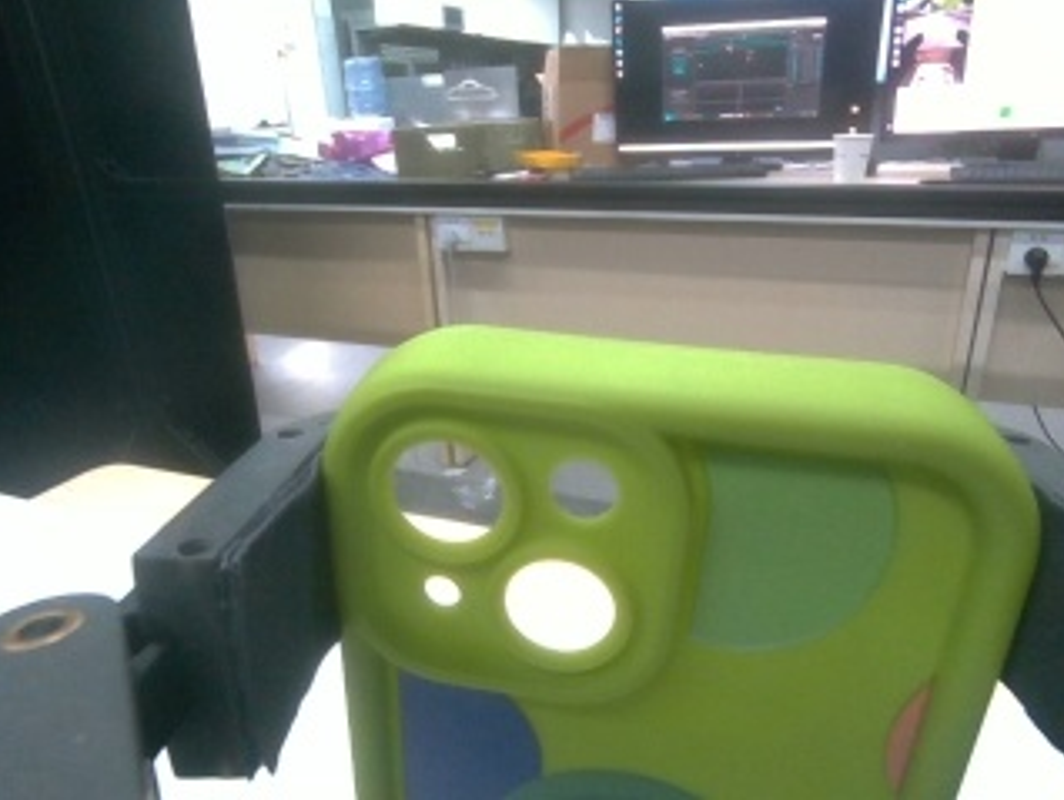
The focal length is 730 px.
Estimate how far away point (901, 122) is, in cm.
164.3
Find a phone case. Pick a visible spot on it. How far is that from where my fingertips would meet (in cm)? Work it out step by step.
Where the fingertips would meet: pixel (629, 441), depth ≈ 11.2 cm
Phone case: pixel (684, 547), depth ≈ 7.8 cm
Forward = object depth − fingertip depth = 7.8 − 11.2 = -3.4 cm
Right of the fingertips ≈ 0.3 cm
Down from the fingertips ≈ 0.9 cm
Total distance = √(forward² + right² + down²) = √((-3.4)² + 0.3² + 0.9²) = 3.5 cm
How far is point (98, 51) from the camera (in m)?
1.248
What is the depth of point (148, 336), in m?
1.429
